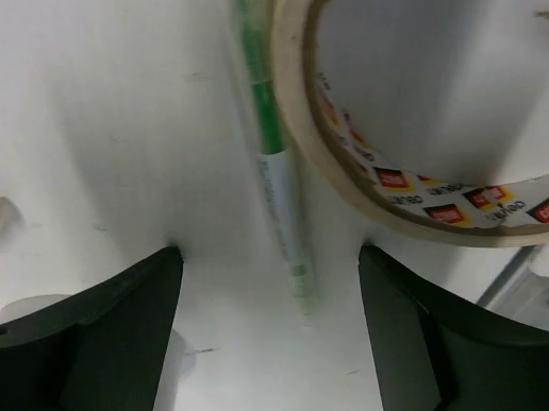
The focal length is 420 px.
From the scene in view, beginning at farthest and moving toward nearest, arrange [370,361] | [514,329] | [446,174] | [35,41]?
[370,361], [446,174], [35,41], [514,329]

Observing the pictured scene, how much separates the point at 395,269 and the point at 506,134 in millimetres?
48

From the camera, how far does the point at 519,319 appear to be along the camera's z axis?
0.168 metres

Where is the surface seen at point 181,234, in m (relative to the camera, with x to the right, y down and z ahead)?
(-0.032, 0.010, 0.143)

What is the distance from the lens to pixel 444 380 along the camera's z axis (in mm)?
70

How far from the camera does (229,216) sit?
0.448ft

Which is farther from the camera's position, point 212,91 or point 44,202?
point 44,202

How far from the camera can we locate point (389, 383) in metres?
0.106

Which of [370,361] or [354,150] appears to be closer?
[354,150]

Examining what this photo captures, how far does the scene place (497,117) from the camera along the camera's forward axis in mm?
109

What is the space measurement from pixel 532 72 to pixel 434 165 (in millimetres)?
33

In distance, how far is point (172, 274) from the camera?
0.140 meters

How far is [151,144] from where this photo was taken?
116 mm

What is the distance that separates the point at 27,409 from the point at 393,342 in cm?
7.8

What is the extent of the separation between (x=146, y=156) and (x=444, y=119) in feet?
0.271

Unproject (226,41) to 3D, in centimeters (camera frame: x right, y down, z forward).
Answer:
(-1.1, -3.7, 9.5)

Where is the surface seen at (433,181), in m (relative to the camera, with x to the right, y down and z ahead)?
(0.048, -0.007, 0.123)

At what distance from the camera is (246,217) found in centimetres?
13.7

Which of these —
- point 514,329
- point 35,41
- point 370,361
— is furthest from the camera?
point 370,361

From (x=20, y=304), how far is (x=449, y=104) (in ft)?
0.585

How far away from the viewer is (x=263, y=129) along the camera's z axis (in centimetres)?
10.5

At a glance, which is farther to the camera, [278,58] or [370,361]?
[370,361]

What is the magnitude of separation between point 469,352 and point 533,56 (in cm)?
7.6
